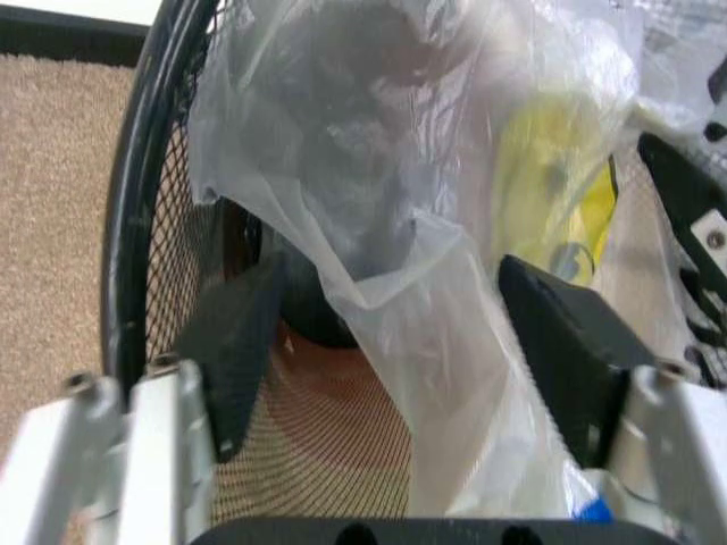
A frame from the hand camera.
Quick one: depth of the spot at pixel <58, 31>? 39.5 cm
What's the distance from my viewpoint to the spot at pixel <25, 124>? 39.7 cm
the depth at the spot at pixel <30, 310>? 36.5 cm
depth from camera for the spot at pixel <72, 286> 38.3 cm
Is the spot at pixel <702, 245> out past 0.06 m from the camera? yes
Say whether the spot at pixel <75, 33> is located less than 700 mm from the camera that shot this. yes
